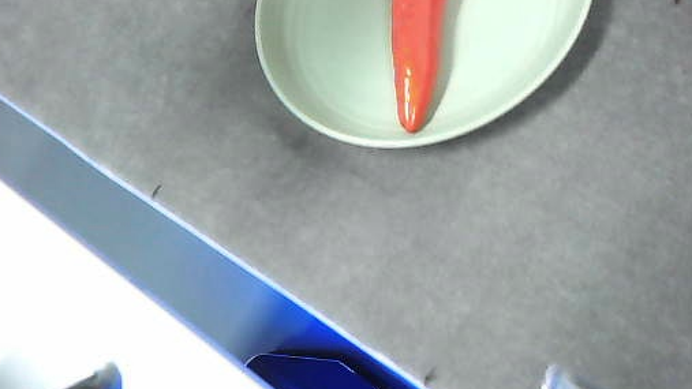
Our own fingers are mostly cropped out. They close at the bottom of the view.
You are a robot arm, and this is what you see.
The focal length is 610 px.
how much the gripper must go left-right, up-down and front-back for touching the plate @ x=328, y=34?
Left by 0.006 metres, up by 0.067 metres, forward by 0.308 metres
